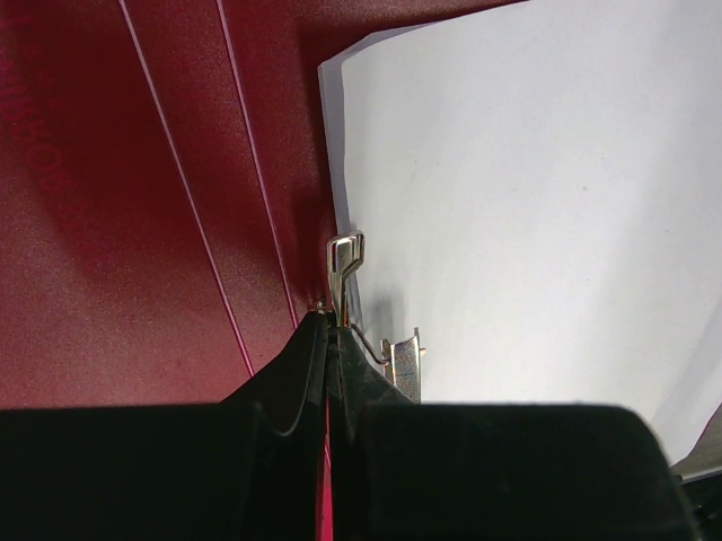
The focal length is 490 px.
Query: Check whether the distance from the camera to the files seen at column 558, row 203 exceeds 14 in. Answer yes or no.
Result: no
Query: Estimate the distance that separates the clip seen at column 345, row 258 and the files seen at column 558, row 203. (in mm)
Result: about 74 mm
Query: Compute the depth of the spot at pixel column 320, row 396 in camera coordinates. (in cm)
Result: about 9.0 cm
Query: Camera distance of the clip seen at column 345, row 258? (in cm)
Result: about 13.9 cm
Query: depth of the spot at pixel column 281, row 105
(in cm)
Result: about 11.5 cm
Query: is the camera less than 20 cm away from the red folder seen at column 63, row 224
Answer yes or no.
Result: yes
